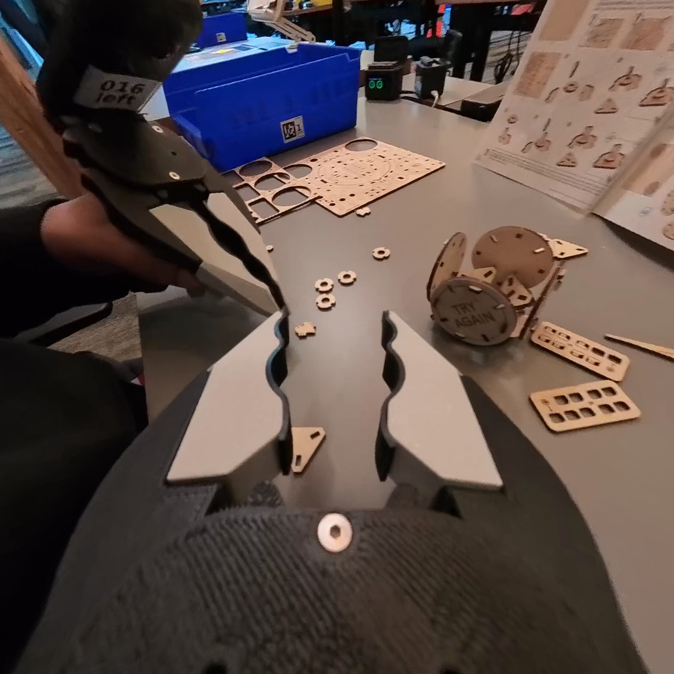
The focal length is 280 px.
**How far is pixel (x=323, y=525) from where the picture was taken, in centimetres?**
5.1 cm or so.

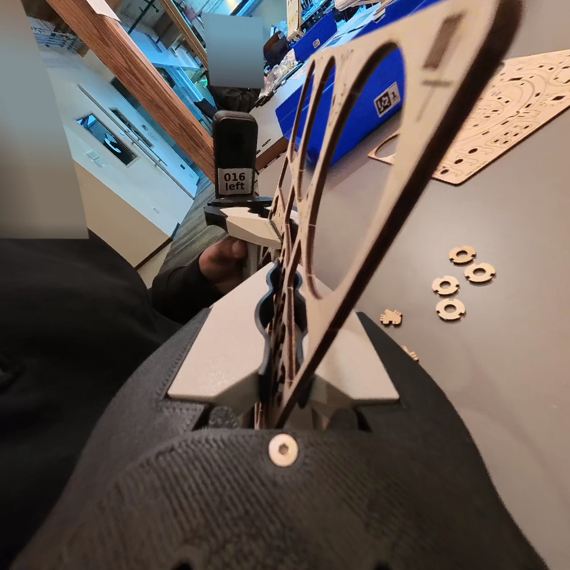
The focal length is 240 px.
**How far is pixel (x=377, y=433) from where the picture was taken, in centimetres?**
5.6 cm or so.

